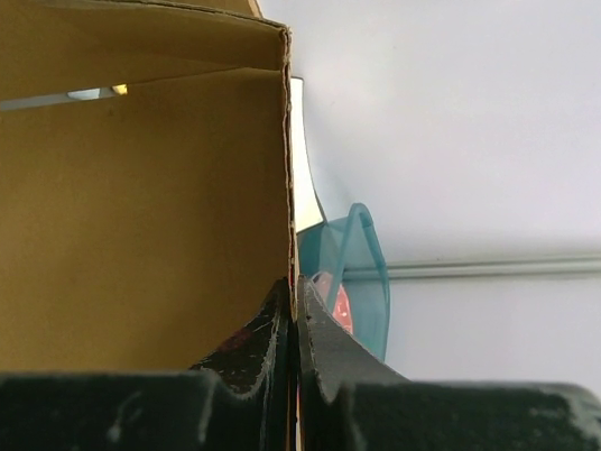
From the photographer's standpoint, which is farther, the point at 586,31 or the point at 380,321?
the point at 380,321

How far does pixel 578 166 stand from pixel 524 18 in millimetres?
234

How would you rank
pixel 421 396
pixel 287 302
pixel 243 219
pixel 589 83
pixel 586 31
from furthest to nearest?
1. pixel 589 83
2. pixel 586 31
3. pixel 243 219
4. pixel 287 302
5. pixel 421 396

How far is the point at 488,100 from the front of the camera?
587 millimetres

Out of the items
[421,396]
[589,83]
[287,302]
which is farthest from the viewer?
[589,83]

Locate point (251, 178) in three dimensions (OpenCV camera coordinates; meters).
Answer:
(-0.019, -0.018, 0.170)

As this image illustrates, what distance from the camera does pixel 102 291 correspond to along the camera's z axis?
0.578 feet

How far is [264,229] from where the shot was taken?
168mm

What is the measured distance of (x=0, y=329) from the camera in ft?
0.565

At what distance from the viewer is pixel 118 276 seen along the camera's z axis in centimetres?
17.6

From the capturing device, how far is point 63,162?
0.175m

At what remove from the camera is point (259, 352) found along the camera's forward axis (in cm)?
8.5

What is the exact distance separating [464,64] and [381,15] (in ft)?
0.410

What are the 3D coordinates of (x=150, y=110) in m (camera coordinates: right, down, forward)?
(-0.059, -0.045, 0.174)

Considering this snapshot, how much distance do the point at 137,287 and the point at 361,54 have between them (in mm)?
505

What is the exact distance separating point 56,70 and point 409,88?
518 mm

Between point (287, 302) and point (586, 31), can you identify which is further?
point (586, 31)

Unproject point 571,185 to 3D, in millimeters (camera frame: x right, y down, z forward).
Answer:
(402, -59, 641)

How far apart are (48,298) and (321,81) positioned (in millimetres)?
526

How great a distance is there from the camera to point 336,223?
0.656m

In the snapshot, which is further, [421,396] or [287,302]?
[287,302]

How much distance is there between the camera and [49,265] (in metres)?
0.177

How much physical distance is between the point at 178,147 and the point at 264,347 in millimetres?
109
